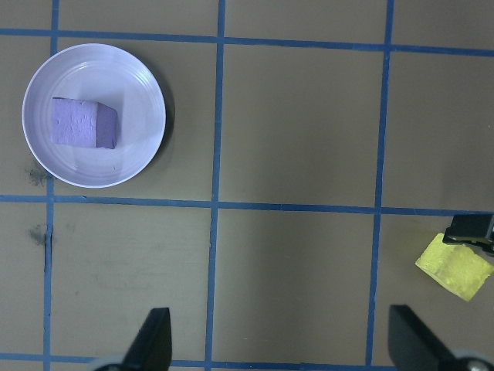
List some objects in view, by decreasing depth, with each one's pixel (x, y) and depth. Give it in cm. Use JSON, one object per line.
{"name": "white plate", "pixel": [109, 75], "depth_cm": 51.3}
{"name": "yellow cloth", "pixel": [458, 269], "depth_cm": 47.1}
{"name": "purple block", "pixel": [75, 122], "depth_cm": 45.6}

